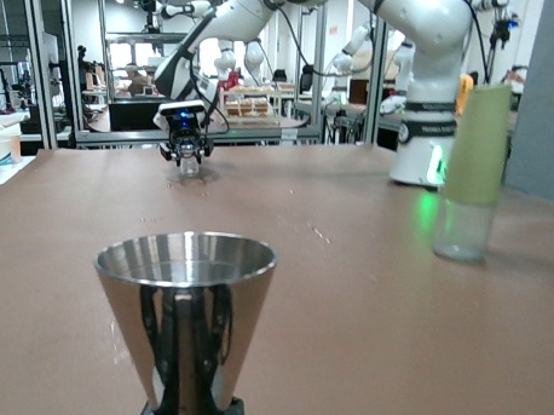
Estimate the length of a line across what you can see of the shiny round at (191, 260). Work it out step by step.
Physical size ≈ 4.7 cm
Endpoints: (97, 260), (276, 260)
Size in the image = 276 - 97 = 179 px
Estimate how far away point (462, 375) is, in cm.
41.5
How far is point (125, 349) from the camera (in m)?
0.456
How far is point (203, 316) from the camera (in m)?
0.106
